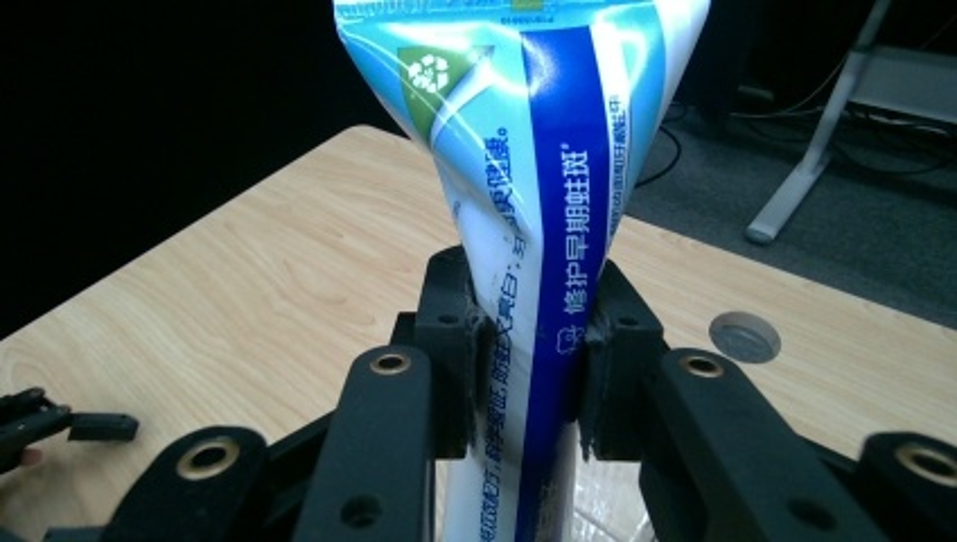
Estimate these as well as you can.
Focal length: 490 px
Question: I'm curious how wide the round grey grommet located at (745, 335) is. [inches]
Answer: 1.9 in wide.

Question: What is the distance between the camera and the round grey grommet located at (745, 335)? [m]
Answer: Depth: 0.378 m.

